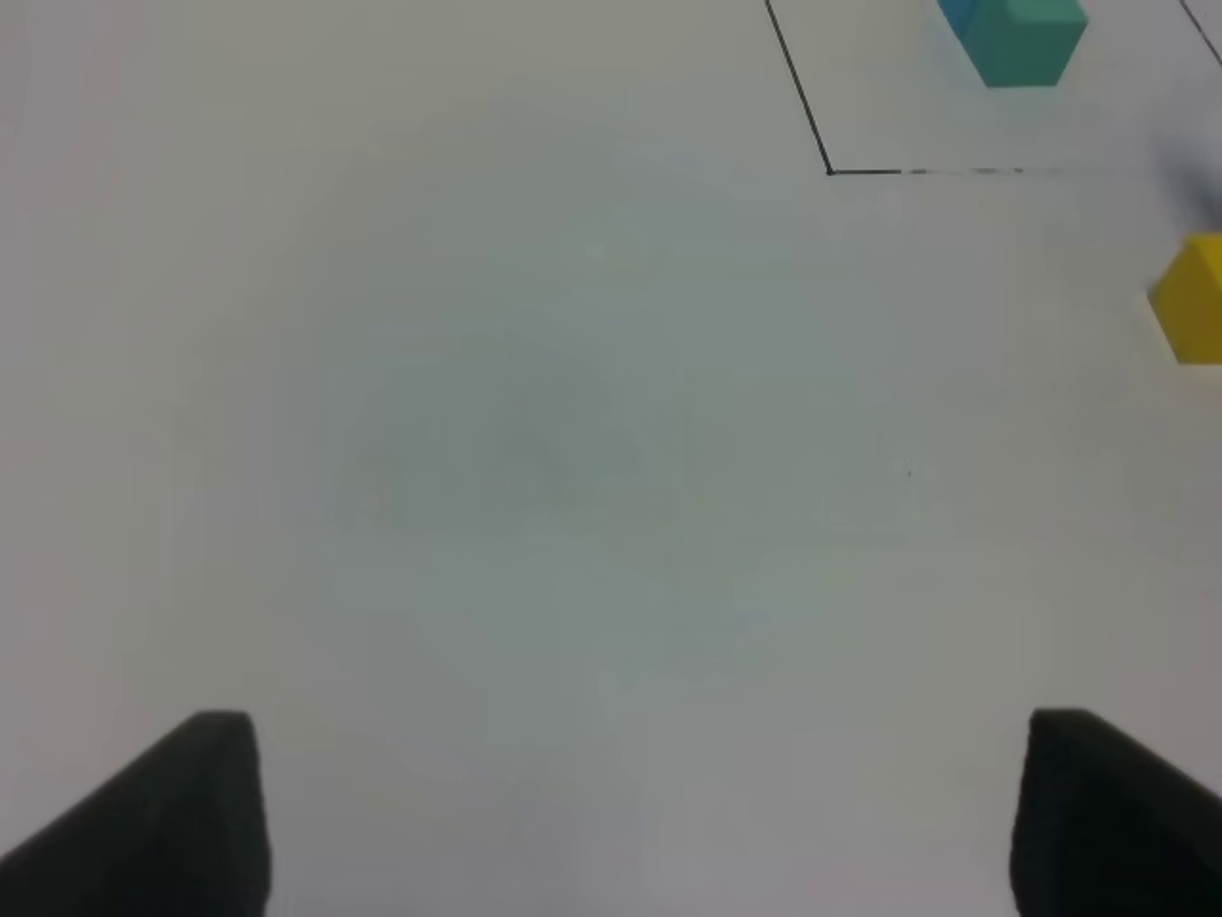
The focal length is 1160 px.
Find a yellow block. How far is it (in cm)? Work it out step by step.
Pixel: (1194, 295)
Endpoints: (1185, 241), (1185, 363)
Apparent span = 363 − 241 = 122 px
Real span ≈ 5.0 cm
Depth = focal length × real span ÷ apparent span = 1160 × 5.0 ÷ 122 = 47.5 cm
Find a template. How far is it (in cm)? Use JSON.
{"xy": [898, 106], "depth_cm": 56.1}
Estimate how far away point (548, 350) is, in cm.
45.0
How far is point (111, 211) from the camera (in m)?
0.48
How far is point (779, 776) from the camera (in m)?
0.35
